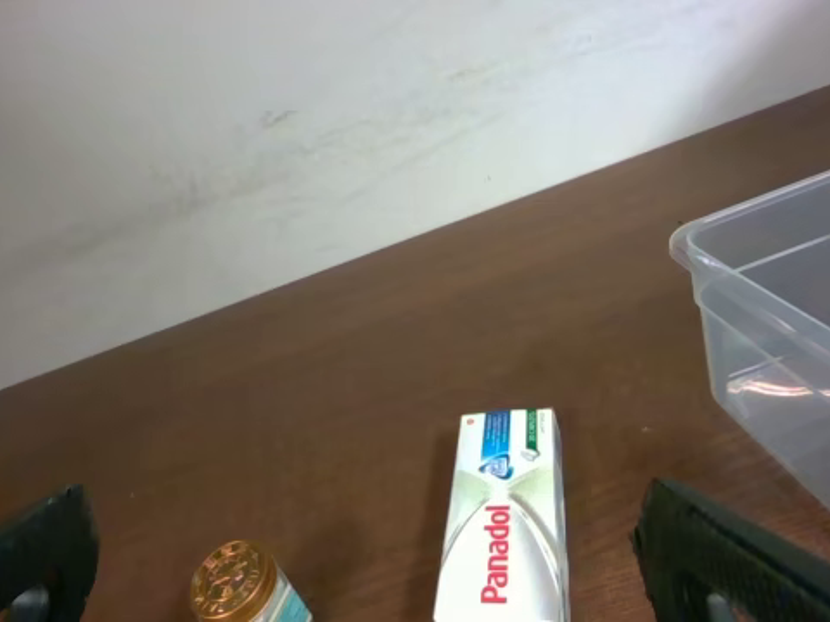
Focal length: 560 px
Would turning the camera left reduce the error in centring the container @ (x=803, y=260)?
no

Which half of the photo would you search to find the part of the container @ (x=803, y=260), right or left?
right

